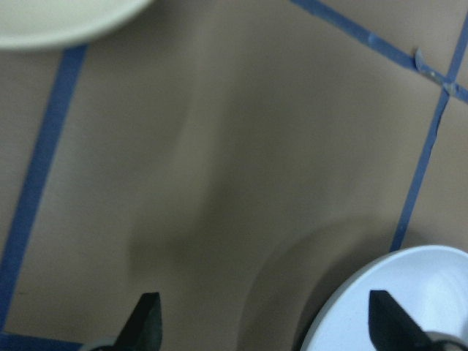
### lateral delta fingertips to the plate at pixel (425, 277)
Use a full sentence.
Lining my fingers up with the plate at pixel (425, 277) takes a sideways move of 134 mm to the right.

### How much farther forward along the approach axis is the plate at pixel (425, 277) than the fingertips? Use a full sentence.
The approach depth from the fingertips to the plate at pixel (425, 277) is about 101 mm.

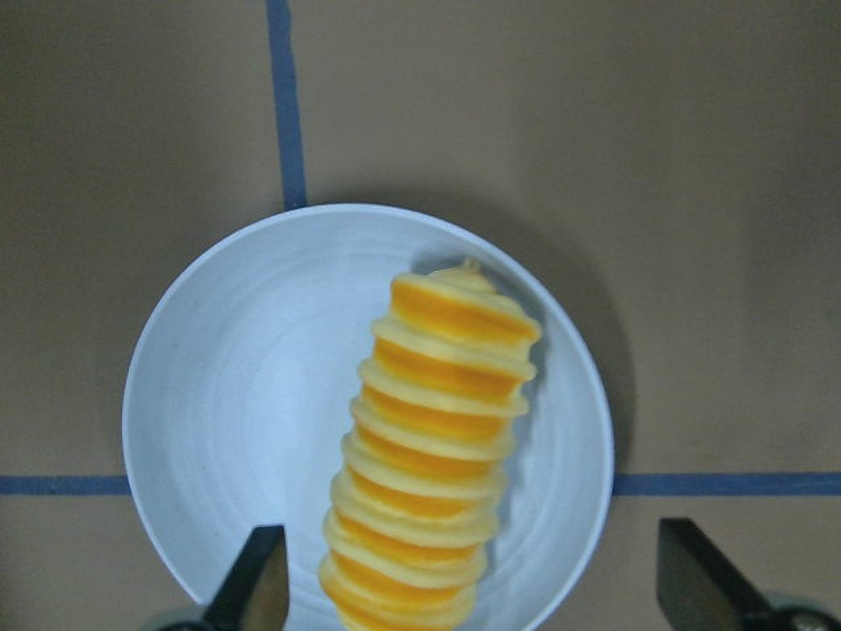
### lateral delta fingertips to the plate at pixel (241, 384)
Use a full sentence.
Lining my fingers up with the plate at pixel (241, 384) takes a sideways move of 94 mm to the left.

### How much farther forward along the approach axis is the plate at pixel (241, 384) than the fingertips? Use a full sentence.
The approach depth from the fingertips to the plate at pixel (241, 384) is about 115 mm.

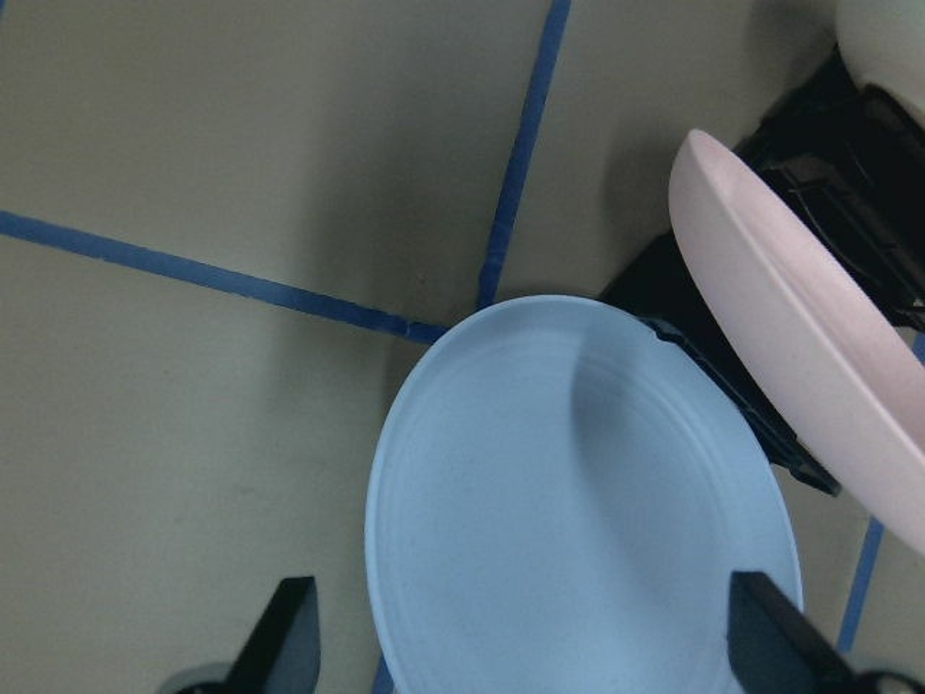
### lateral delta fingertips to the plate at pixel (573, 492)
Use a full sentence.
Lining my fingers up with the plate at pixel (573, 492) takes a sideways move of 34 mm to the right.

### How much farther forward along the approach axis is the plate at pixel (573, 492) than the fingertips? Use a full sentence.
The approach depth from the fingertips to the plate at pixel (573, 492) is about 135 mm.

